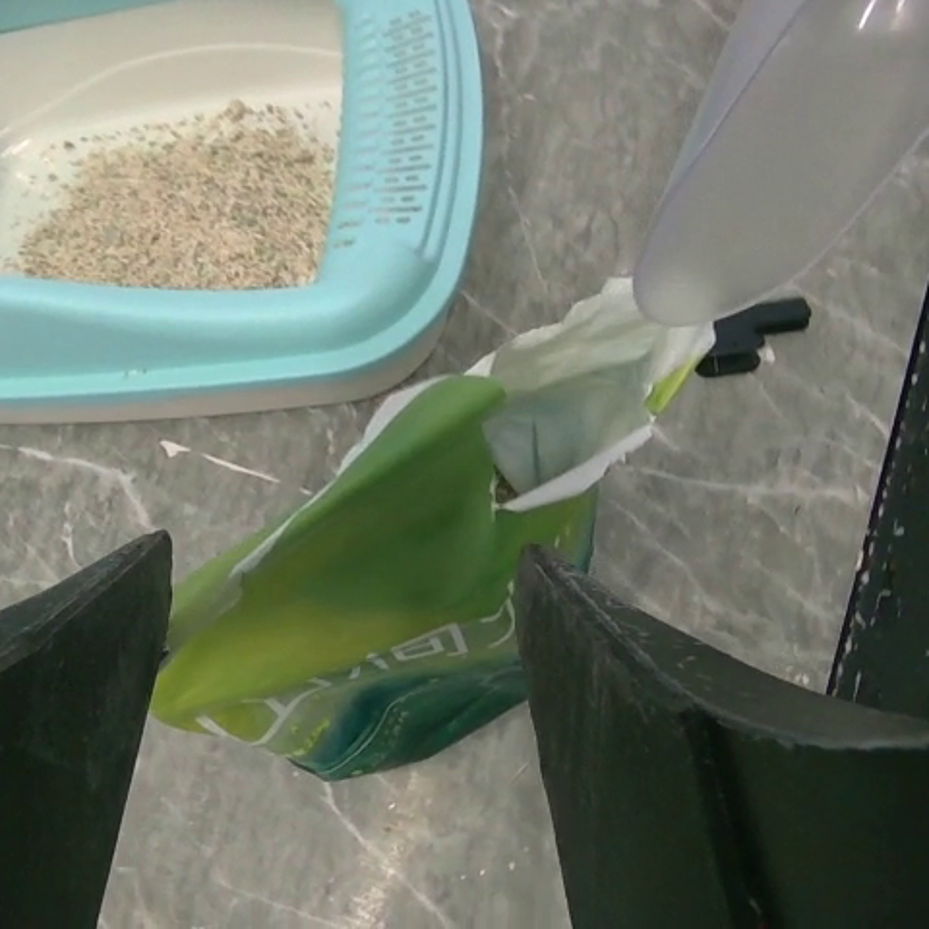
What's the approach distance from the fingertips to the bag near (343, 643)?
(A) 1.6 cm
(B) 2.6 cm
(B)
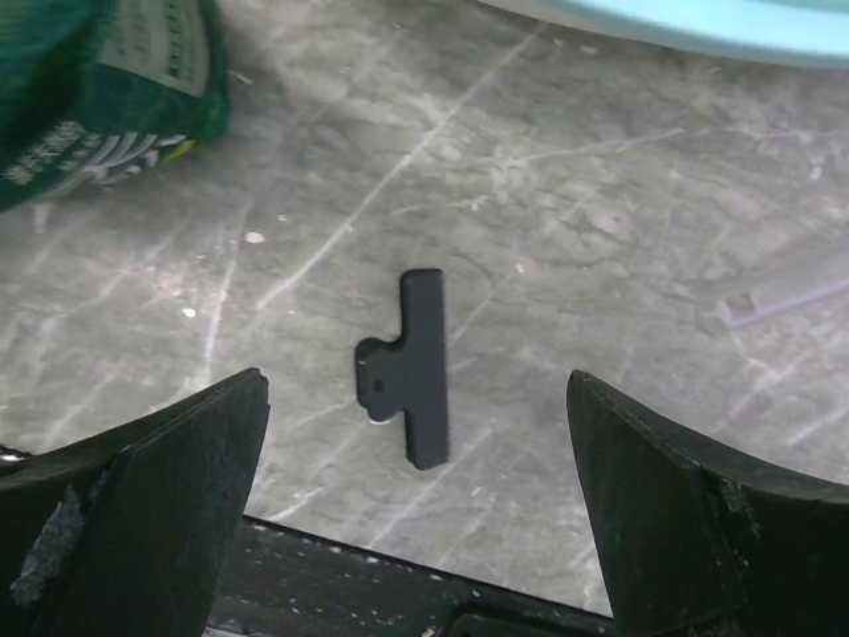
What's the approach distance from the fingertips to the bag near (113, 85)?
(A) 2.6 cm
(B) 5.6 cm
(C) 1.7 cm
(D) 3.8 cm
(B)
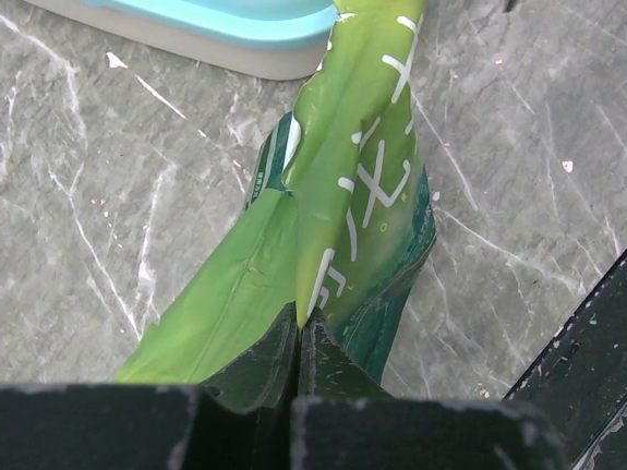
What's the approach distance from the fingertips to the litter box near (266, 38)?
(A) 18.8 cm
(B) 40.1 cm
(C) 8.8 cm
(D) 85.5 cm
(A)
